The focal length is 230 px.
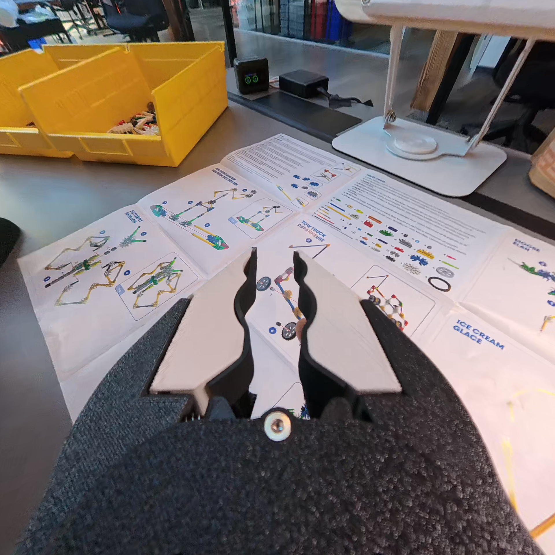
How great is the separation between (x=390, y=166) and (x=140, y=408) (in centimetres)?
40.3

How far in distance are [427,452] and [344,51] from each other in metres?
4.982

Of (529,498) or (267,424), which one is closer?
(267,424)

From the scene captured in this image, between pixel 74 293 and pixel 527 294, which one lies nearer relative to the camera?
pixel 527 294

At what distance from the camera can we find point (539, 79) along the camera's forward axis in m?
1.204

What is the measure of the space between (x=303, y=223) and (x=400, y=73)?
366.6 cm

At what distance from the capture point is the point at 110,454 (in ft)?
0.166

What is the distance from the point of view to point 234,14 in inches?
176.55

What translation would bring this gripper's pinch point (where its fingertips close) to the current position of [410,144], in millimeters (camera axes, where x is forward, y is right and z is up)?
(210, 208, 193)

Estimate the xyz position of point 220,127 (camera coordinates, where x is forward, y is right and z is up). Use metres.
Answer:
(0.463, -0.113, 0.298)

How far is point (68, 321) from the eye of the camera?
0.223 metres

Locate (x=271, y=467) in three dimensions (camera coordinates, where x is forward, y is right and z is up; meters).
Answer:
(0.046, -0.001, -0.037)

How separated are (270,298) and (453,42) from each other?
8.718 ft

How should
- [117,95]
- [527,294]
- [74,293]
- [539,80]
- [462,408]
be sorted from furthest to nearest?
[539,80] > [117,95] > [74,293] > [527,294] > [462,408]

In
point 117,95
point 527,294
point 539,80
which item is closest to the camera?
point 527,294

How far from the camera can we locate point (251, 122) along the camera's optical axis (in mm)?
468

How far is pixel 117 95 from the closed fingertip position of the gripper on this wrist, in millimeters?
563

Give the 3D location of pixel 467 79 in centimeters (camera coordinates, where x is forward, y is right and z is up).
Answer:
(253.3, 207.0, 215.2)

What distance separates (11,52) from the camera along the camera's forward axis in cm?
162.4

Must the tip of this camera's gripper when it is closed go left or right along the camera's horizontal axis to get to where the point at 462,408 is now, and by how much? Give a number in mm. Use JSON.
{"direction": "right", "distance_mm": 47}

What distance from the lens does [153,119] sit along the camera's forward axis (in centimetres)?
48.3

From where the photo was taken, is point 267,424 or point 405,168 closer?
point 267,424

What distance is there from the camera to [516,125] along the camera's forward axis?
1449mm

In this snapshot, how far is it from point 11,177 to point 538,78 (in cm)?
215.6

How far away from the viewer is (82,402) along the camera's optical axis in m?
0.180

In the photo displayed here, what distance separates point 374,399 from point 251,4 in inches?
263.14

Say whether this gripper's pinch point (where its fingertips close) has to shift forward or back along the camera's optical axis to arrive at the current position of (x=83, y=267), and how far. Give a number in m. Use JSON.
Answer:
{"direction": "forward", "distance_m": 0.109}
